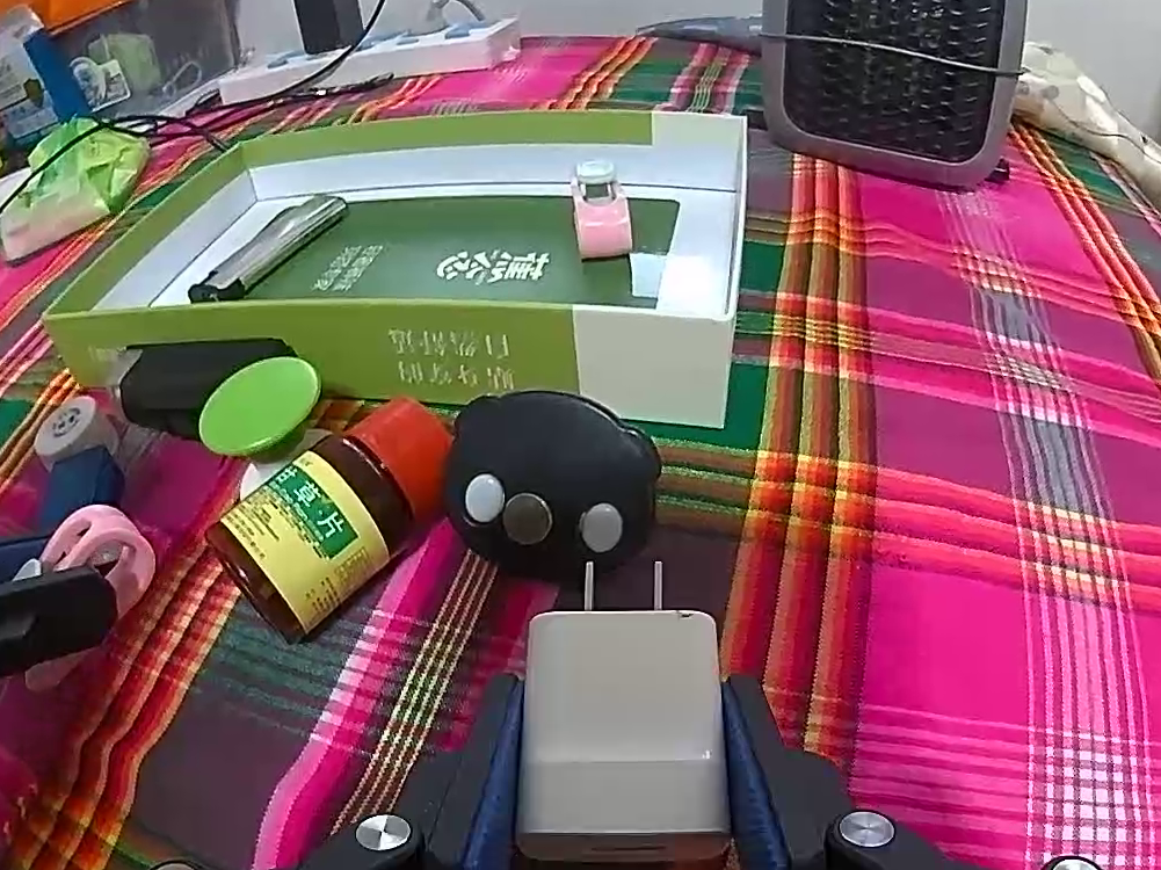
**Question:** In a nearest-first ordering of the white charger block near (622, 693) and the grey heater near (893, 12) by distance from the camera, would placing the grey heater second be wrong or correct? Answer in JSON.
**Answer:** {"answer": "correct"}

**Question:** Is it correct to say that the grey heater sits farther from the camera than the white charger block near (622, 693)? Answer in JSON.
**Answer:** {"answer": "yes"}

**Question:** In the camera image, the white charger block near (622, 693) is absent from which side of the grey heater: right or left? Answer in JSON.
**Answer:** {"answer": "right"}

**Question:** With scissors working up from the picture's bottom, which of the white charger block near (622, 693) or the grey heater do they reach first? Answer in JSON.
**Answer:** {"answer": "the white charger block"}

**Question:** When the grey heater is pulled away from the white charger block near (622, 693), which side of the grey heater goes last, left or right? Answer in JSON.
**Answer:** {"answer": "left"}

